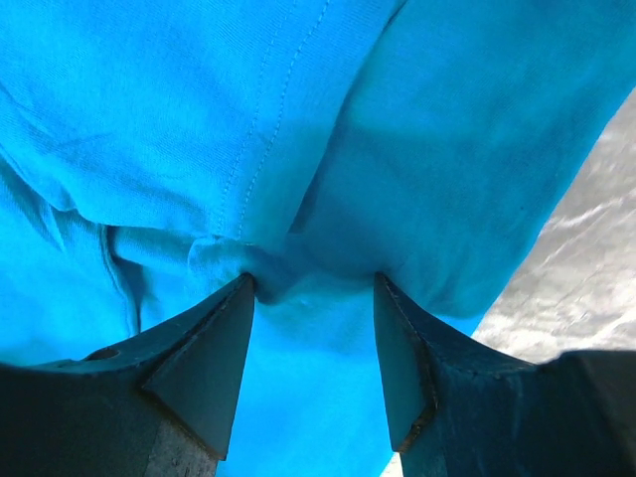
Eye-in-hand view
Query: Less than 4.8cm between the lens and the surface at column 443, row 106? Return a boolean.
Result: false
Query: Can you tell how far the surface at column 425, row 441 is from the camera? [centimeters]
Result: 7.3cm
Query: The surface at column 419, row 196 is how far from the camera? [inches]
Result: 5.0in
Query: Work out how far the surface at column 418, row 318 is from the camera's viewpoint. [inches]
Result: 3.9in
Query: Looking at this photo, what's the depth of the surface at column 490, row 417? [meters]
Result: 0.050m
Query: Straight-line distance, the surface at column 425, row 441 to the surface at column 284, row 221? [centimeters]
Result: 8.0cm
